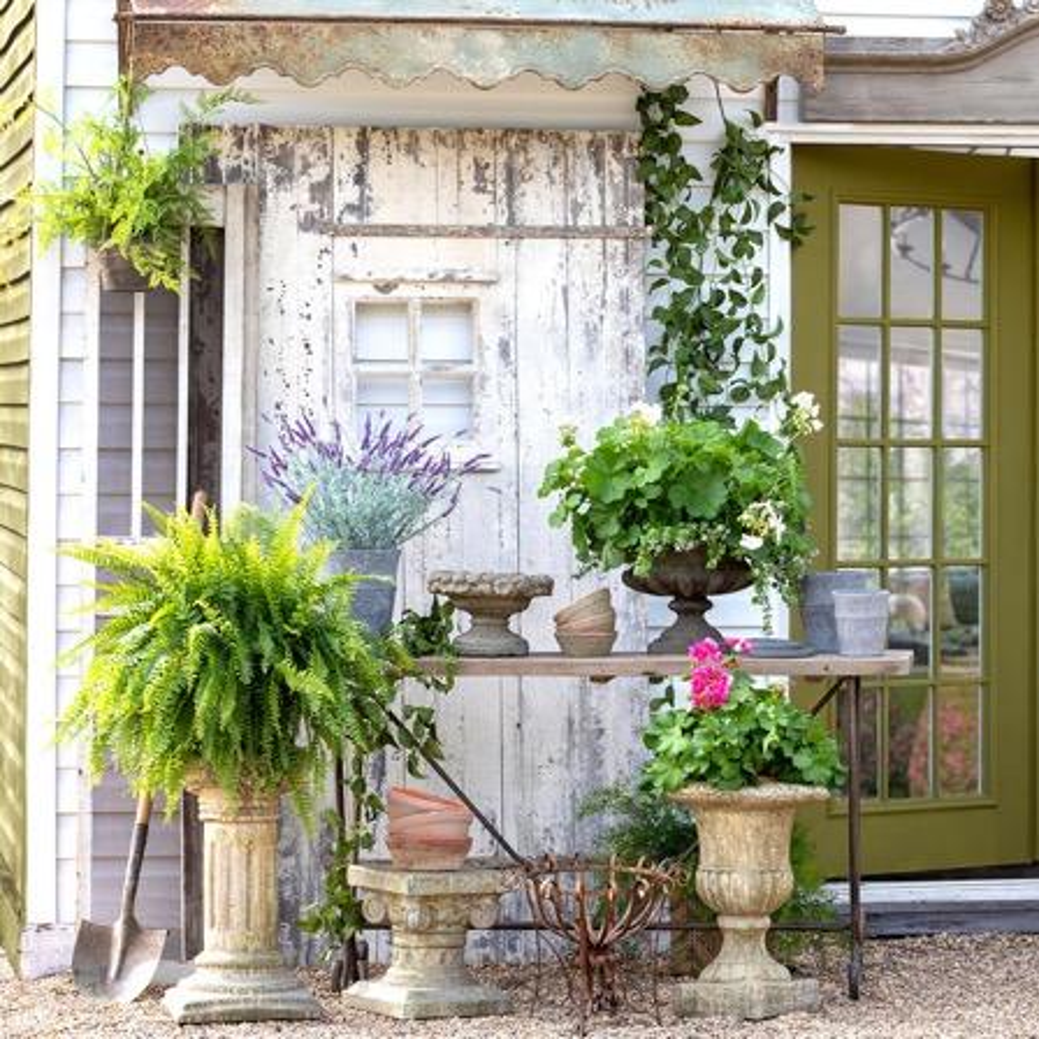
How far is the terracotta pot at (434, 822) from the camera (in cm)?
635.9
